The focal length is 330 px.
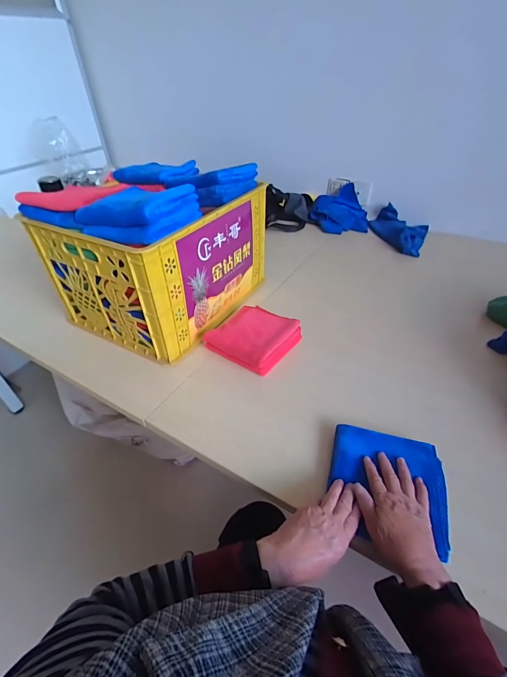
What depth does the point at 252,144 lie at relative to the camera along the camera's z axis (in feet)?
7.322

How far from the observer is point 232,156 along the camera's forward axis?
2.304m

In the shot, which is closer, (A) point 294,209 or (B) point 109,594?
(B) point 109,594

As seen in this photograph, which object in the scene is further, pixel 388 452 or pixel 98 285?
pixel 98 285

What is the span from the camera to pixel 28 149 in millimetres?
2124

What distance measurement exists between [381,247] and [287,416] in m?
0.987

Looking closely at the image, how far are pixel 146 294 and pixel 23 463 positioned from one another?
72.92 inches

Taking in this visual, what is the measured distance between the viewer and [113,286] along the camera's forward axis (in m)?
0.713

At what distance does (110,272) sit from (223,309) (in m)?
0.325

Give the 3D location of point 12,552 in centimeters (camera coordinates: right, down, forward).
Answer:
(-131.8, 116.8, 180.9)

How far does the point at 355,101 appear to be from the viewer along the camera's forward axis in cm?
175.0

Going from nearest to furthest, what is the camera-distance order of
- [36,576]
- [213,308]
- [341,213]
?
[213,308]
[341,213]
[36,576]

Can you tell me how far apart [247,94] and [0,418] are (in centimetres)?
249.2

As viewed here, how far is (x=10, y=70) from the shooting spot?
187.7 cm

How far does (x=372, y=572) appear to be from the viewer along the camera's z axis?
46.8cm

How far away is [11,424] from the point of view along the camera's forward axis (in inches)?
75.46

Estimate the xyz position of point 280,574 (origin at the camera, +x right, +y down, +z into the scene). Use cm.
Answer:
(3.3, 28.2, 39.7)

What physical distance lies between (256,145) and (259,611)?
245.4 cm

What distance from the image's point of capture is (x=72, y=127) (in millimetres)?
2079

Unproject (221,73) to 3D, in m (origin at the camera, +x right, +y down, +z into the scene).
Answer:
(-0.207, -1.722, 2.153)

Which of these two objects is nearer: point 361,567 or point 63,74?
point 361,567

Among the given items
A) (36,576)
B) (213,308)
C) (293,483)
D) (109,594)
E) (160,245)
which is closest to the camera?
(109,594)

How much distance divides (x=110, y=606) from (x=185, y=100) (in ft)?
9.029
